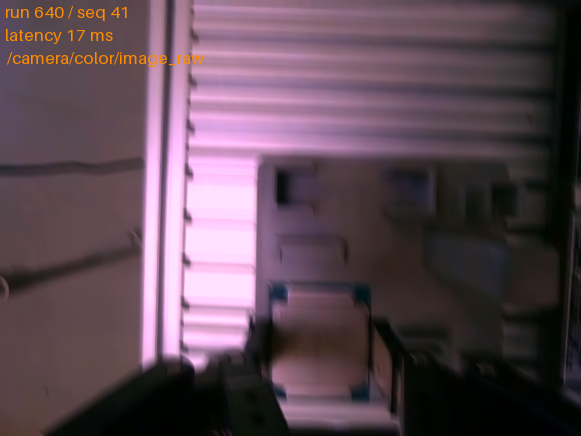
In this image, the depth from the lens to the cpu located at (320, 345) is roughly 16cm.
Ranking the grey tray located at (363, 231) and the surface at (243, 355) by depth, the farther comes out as the grey tray located at (363, 231).
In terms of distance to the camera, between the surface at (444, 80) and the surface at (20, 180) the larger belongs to the surface at (20, 180).
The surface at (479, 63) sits 31cm from the camera.
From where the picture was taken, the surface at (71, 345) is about 119cm away.
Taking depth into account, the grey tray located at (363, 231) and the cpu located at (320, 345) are 17cm apart.
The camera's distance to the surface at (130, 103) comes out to 115cm.
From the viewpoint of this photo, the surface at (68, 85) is 115cm away.
